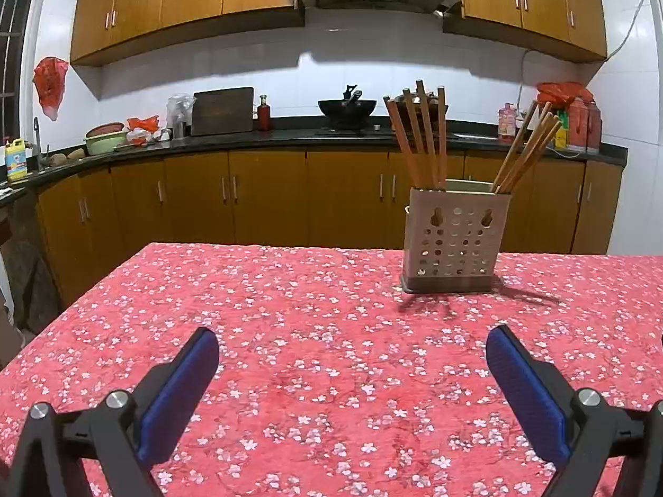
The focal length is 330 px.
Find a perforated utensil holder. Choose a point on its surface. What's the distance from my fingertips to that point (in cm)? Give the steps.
Where the fingertips would meet: at (352, 325), depth ≈ 13.1 cm
Perforated utensil holder: at (453, 228), depth ≈ 39.6 cm
Forward = object depth - fingertip depth = 39.6 - 13.1 = 26.5 cm
Right of the fingertips ≈ 12.6 cm
Down from the fingertips ≈ -5.0 cm
Total distance = √(forward² + right² + down²) = √(26.5² + 12.6² + (-5.0)²) = 29.8 cm
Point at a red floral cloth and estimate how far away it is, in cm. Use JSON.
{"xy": [353, 436], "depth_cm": 21.9}
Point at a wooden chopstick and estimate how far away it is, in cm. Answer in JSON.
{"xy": [435, 175], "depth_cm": 36.5}
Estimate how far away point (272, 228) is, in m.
1.573
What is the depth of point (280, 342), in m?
0.326
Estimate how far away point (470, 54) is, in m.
1.792
